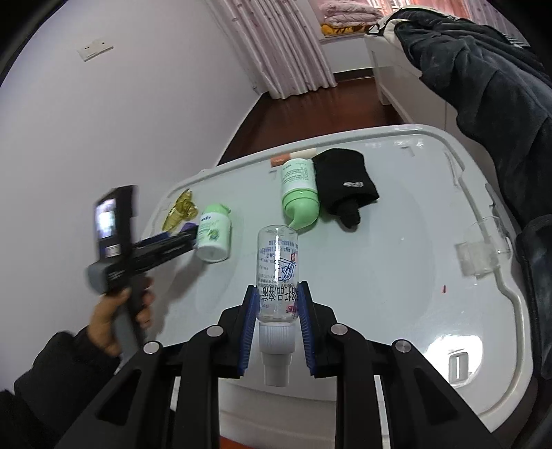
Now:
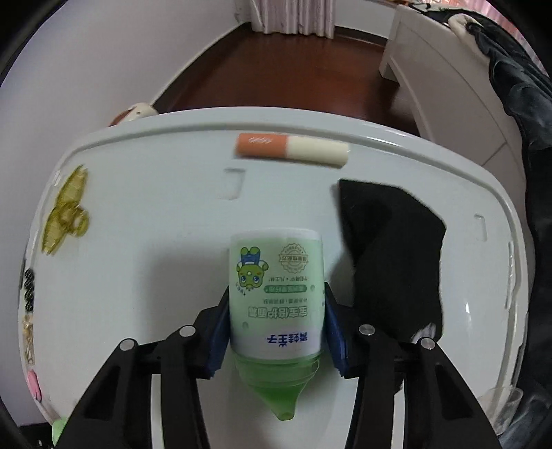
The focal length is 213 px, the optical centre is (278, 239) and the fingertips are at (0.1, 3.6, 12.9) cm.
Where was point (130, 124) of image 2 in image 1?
[211, 169]
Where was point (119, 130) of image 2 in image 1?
[206, 173]
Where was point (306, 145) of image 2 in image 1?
[299, 154]
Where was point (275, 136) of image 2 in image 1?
[285, 155]
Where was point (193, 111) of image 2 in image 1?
[246, 156]
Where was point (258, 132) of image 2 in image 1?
[278, 156]
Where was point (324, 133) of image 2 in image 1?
[306, 147]
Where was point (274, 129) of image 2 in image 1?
[286, 153]
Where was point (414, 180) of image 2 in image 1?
[359, 148]
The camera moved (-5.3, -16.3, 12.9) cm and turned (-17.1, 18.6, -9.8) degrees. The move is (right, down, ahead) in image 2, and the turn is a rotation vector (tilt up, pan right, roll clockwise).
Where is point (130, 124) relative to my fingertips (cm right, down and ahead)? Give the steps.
In image 1: (211, 169)
Lens distortion: too large to triangulate
Estimated depth ~ 17.0 cm
Right of the camera ~ -16.6 cm
Down from the camera ~ -13.0 cm
From the fingertips = (right, down, depth) - fingertips = (-16.6, -13.0, 17.0) - (0.1, 3.6, 12.9) = (-16.7, -16.6, 4.1) cm
Would the fingertips close on that exact spot? no
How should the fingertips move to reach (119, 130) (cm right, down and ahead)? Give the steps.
In image 1: (206, 173)
Lens distortion: too large to triangulate
Estimated depth ~ 17.0 cm
Right of the camera ~ -18.4 cm
Down from the camera ~ -12.7 cm
From the fingertips = (right, down, depth) - fingertips = (-18.4, -12.7, 17.0) - (0.1, 3.6, 12.9) = (-18.5, -16.3, 4.1) cm
Would the fingertips close on that exact spot? no
